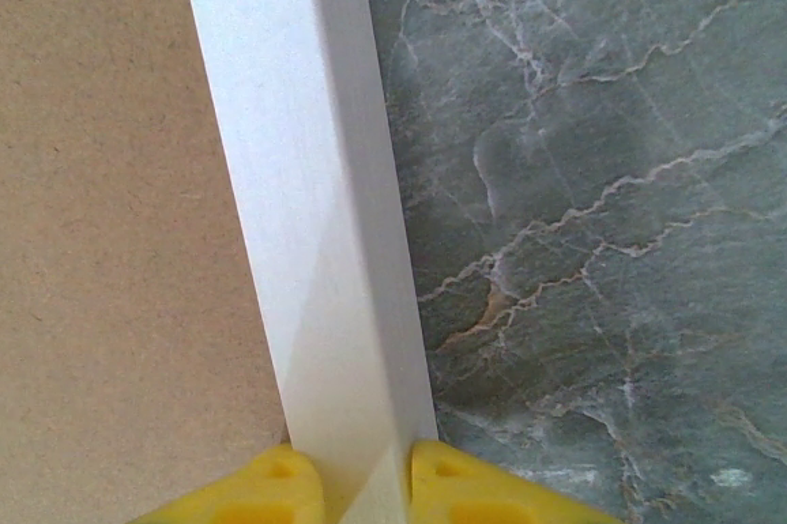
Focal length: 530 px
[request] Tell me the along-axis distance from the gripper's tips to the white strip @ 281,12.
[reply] 0.5 in
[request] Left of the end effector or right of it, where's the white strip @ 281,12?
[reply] Left
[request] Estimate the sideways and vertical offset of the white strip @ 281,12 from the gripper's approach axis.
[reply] 0.5 in to the left; 2.9 in up
